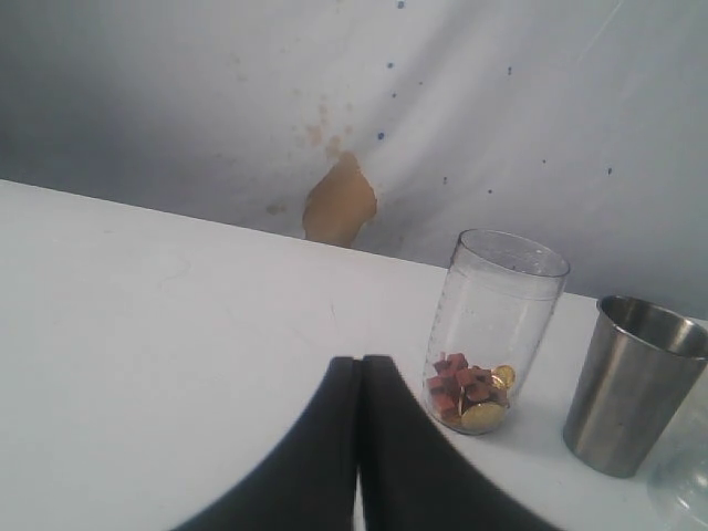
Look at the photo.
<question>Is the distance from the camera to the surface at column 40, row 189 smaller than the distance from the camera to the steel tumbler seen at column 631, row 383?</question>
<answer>No</answer>
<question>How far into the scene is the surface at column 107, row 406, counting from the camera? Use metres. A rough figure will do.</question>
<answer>About 0.40 metres</answer>
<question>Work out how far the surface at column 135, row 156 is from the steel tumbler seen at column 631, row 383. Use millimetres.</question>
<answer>About 756 millimetres</answer>
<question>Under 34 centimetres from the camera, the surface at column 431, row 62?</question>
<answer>No</answer>
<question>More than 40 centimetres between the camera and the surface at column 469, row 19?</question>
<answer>Yes</answer>
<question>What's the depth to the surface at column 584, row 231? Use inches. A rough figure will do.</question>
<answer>About 33 inches</answer>
